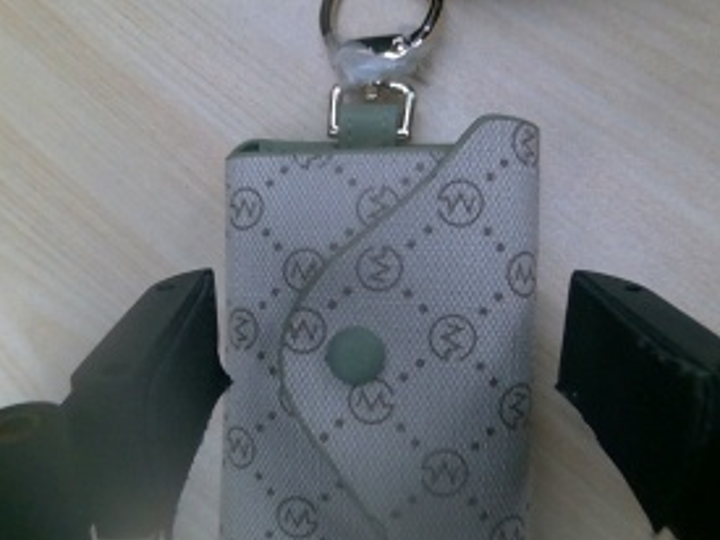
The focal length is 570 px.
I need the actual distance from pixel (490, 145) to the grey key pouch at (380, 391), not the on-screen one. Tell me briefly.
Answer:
They're about 49mm apart.
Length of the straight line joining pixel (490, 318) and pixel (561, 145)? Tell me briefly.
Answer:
About 46mm.
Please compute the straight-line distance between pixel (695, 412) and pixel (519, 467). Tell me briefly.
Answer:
Estimated: 44mm.
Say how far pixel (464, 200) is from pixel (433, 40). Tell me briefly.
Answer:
Estimated: 44mm.
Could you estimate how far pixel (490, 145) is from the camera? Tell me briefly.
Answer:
About 104mm from the camera.
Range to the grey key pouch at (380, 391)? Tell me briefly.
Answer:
It's roughly 104mm from the lens.
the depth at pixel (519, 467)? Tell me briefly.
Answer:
Somewhere near 106mm.
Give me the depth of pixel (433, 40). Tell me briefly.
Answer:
Roughly 125mm from the viewpoint.
